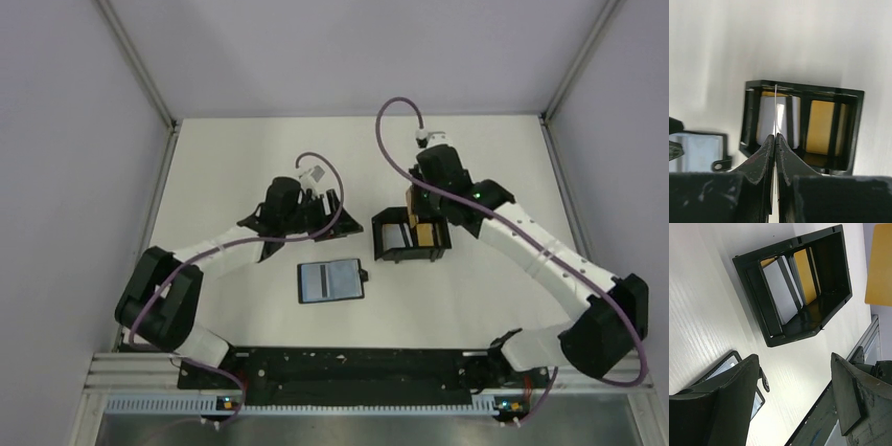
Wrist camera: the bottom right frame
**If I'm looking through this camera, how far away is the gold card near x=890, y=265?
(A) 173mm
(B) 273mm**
(A)

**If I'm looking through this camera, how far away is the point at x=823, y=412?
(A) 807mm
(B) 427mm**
(B)

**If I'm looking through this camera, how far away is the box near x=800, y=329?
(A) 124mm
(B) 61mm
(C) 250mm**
(C)

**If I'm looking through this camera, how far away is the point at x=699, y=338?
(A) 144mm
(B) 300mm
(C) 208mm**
(C)

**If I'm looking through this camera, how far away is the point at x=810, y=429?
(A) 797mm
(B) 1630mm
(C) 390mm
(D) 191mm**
(C)

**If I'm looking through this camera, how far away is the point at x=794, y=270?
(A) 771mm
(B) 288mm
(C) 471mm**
(B)

